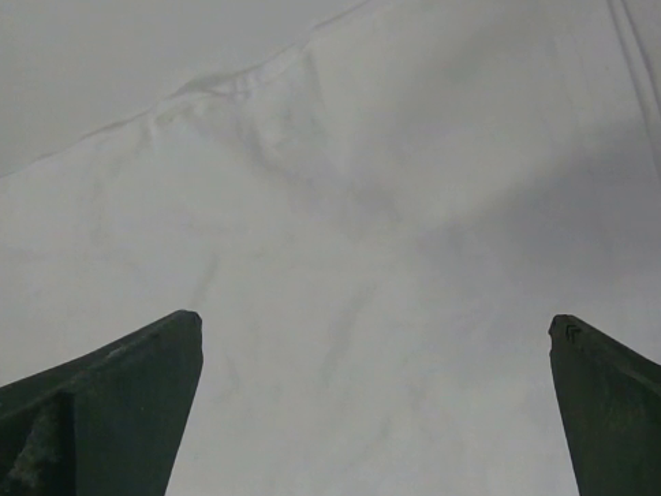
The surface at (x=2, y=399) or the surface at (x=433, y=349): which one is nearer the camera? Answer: the surface at (x=2, y=399)
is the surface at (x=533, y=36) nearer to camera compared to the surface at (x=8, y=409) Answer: no
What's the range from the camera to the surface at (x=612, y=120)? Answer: 19.1 centimeters
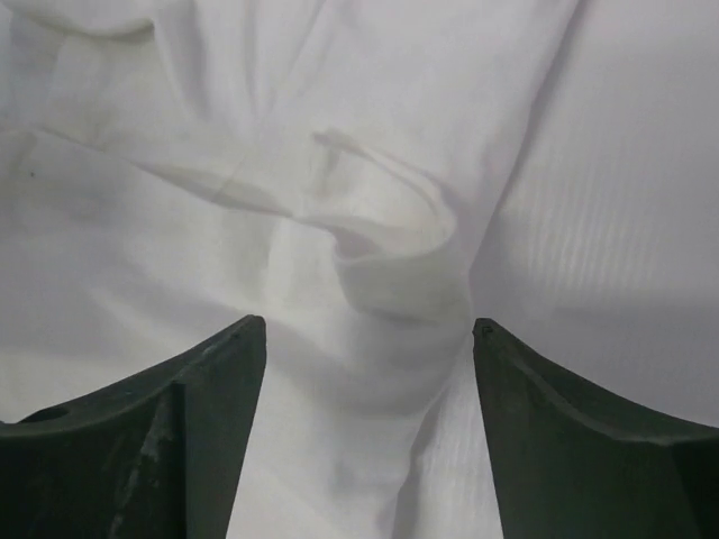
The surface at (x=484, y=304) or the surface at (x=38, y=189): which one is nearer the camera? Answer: the surface at (x=484, y=304)
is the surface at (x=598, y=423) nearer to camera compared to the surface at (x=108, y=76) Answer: yes
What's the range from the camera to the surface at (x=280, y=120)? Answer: 20.2 centimeters
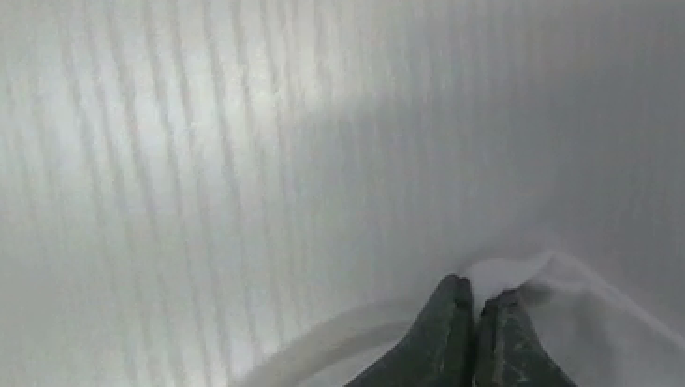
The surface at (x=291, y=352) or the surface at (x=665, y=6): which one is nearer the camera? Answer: the surface at (x=665, y=6)
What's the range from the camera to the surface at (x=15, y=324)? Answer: 15.7 centimeters
